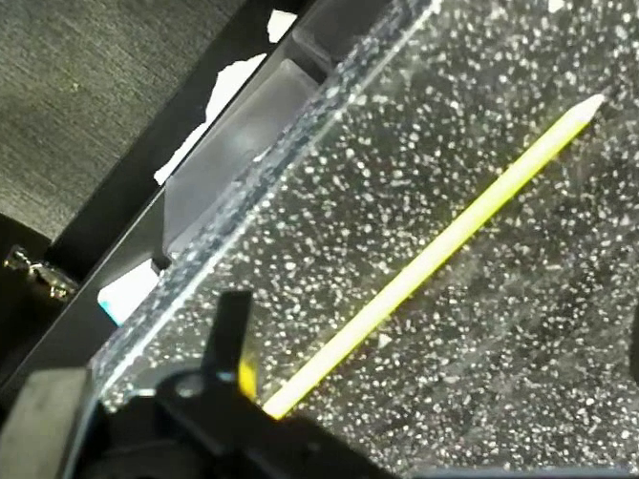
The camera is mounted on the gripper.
Is the spot at pixel (581, 254) further back in the scene than the spot at pixel (198, 407)? Answer yes or no.
Yes.
nearer the camera? the spot at pixel (516, 430) or the pencil @ (436, 254)
The pencil @ (436, 254).
is the camera less than 0.2 meters away from the spot at pixel (447, 246)
Answer yes or no.
No.
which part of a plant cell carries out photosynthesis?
the chloroplast carries out photosynthesis.
If you measured straight from the spot at pixel (198, 407) to the pencil @ (436, 254) with a ruler, what would you get (metres)?
About 0.148 meters.
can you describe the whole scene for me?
a dark countertop with white speckles fills most of the view, and a thin yellow stick with a pointed end lies diagonally across it. past the counter's edge there are clear plastic bins and some white pieces in a dark space, with a greyish floor beyond. part of a black gripper shows at the bottom left.
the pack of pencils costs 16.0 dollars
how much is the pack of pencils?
the pack of pencils costs 16.0 dollars.
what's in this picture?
a long yellow stick with a pale pointed tip, like a pencil, lies on a dark speckled surface next to what looks like an open drawer, with part of a black gripper in view.
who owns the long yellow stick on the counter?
can't tell from the photo
